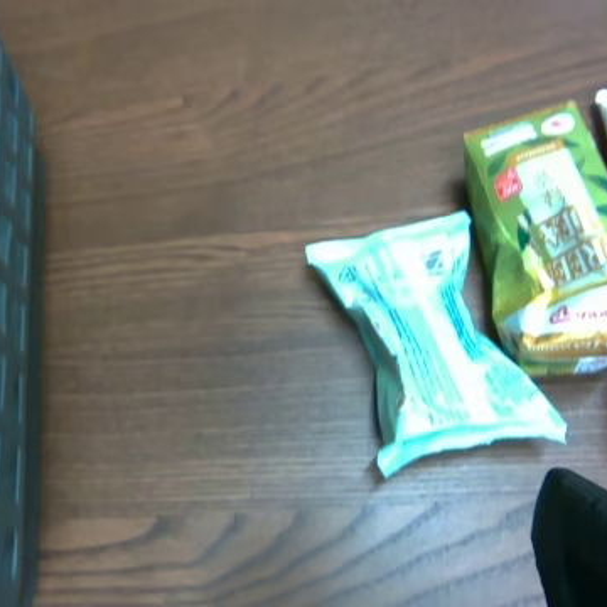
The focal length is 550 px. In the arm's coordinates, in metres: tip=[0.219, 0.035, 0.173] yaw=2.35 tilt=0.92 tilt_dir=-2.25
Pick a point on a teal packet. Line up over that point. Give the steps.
Teal packet: at (461, 402)
Spot straight below the gripper: (290, 547)
Error right in the picture ≈ 0.079 m
Error up in the picture ≈ 0.057 m
Picture right, in the arm's axes = (cos(yaw), sin(yaw)) = (cos(2.35), sin(2.35)) = (-0.703, 0.711)
Picture up, in the arm's axes = (-sin(yaw), cos(yaw)) = (-0.711, -0.703)
Move = error right · picture right + error up · picture up = 0.079 · (-0.703, 0.711) + 0.057 · (-0.711, -0.703) = (-0.096, 0.016) m
New position = tip + move = (0.219, 0.035) + (-0.096, 0.016) = (0.123, 0.051) m
Length of the move = √((-0.096)² + 0.016²) = 0.097 m
Already lined up (within 0.02 m)? 0.097 ≥ 0.02, so no
